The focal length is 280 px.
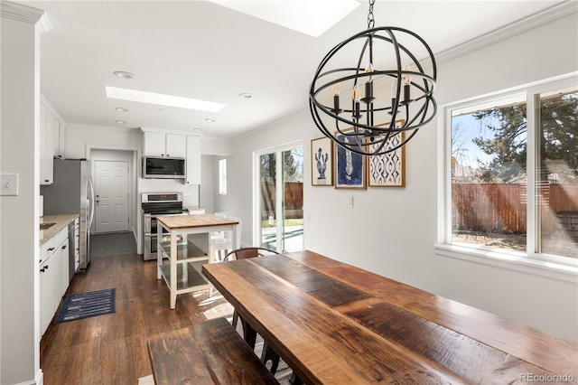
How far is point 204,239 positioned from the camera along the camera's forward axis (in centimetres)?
339

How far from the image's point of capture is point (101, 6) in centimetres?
167

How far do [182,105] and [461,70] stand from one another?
10.8 ft

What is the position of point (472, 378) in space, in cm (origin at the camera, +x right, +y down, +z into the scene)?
(52, 53, 81)

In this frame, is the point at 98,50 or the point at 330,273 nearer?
the point at 330,273

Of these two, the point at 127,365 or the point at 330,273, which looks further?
the point at 127,365

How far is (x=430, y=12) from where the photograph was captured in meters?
1.70

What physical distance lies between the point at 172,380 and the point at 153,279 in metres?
3.07

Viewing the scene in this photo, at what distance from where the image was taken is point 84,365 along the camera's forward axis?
6.81 ft

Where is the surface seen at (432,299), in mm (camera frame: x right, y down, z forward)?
(687, 514, 1361)

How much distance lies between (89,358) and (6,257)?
1.03 meters

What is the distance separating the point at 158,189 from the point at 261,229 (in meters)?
2.13

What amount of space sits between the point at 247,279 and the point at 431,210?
1651mm

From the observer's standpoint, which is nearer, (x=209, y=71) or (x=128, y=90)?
(x=209, y=71)

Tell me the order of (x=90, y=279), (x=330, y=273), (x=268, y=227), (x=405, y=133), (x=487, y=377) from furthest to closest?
(x=268, y=227) → (x=90, y=279) → (x=405, y=133) → (x=330, y=273) → (x=487, y=377)

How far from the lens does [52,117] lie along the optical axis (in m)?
3.95

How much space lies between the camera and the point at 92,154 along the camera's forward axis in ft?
23.1

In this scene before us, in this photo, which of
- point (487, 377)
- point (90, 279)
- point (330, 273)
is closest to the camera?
point (487, 377)

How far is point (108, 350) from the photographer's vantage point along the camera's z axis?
2.26 meters

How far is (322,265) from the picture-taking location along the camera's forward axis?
1951 mm

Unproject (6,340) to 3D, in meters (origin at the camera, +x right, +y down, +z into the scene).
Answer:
(-1.65, 0.86, 1.66)

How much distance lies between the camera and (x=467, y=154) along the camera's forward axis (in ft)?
7.52

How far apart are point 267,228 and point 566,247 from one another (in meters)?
4.14
